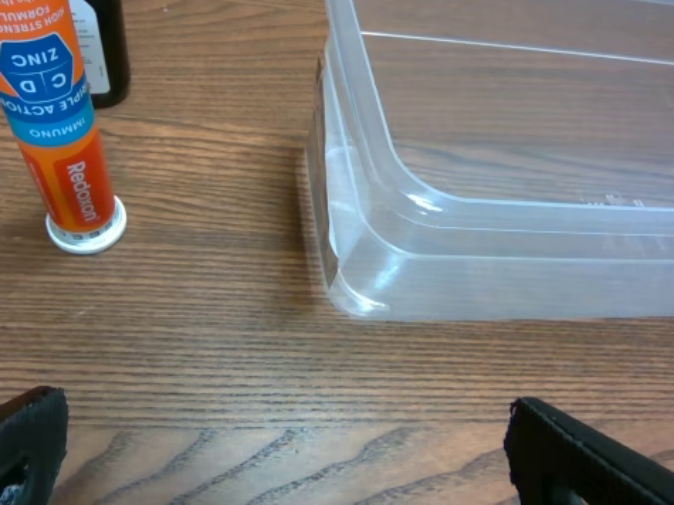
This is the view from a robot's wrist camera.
To grab the tube seen at (20, 29), should the operator jog the gripper to the right or left, as seen in the camera image?
=> left
Would shoving the dark bottle seen at (100, 29) leftward bring it closer to the middle of the picture?
=> no
If you cut the picture in two and binned the half without the tube seen at (20, 29), which half, left or right, did you bin?
=> right
From the camera's view, to sweep the dark bottle seen at (100, 29) away from the gripper, do you sweep to the right?
=> no
If the camera may only move in a straight line, which of the tube seen at (20, 29) or the dark bottle seen at (100, 29) is the longer trip to bump?
=> the dark bottle
